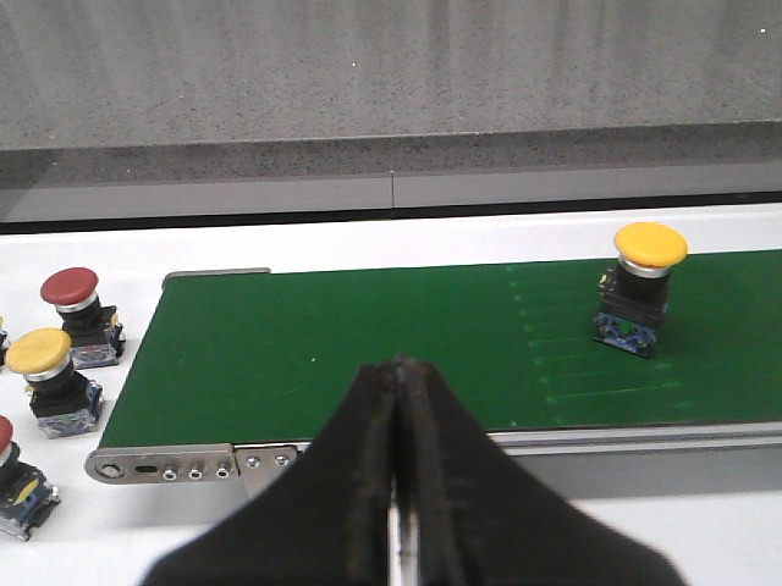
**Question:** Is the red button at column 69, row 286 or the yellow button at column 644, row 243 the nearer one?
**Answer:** The yellow button

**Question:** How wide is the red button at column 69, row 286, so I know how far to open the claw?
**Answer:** 1.4 inches

